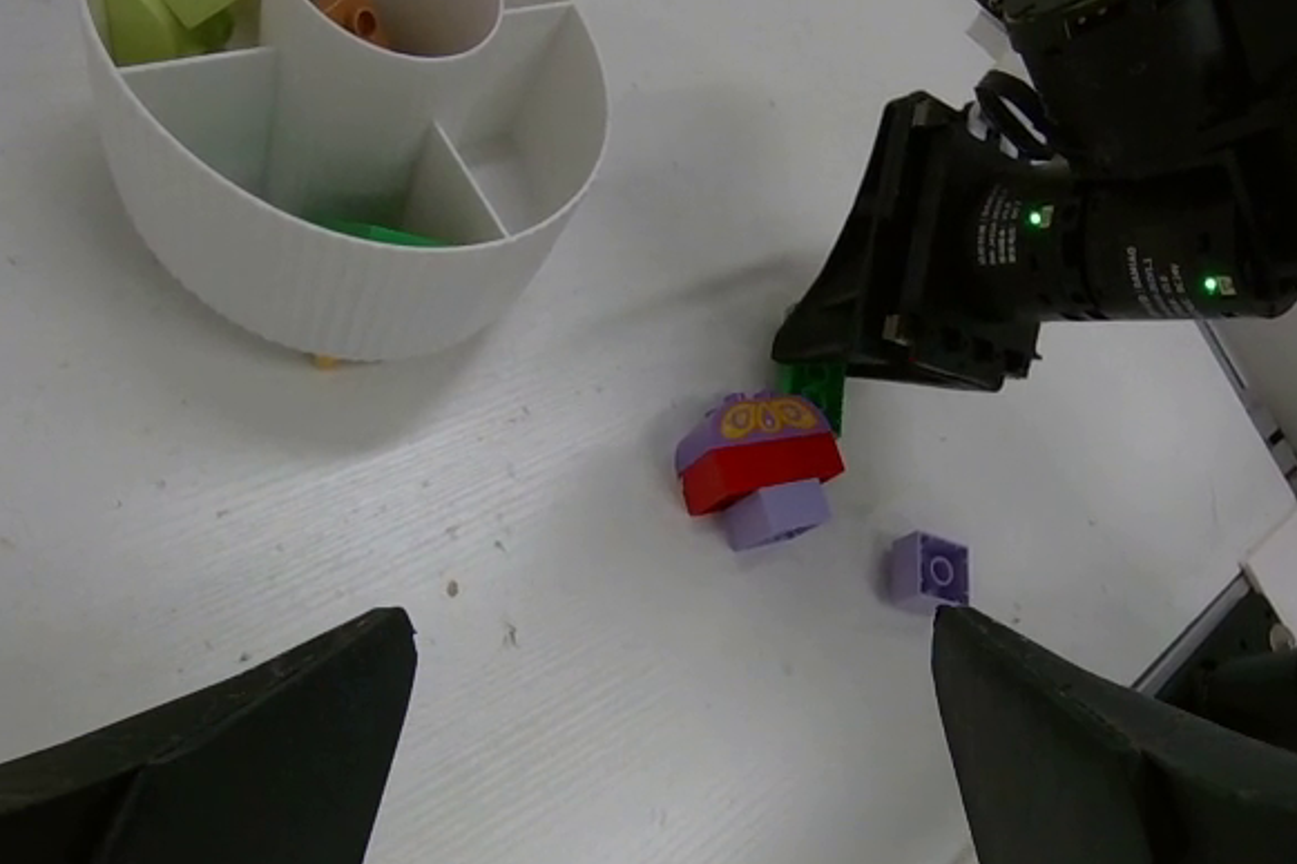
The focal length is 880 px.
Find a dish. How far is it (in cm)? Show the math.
Pixel: (313, 253)
Edges: (112, 171), (597, 171)
Apparent size = 597 - 112 = 485 px
Real size ≈ 14.2 cm
Distance = focal length × real size / apparent size = 880 × 14.2 / 485 = 25.8 cm
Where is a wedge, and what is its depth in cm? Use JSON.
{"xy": [170, 18], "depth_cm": 25.6}
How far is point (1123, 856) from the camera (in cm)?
8.2
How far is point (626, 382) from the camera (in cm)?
37.7
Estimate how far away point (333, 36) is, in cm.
22.5
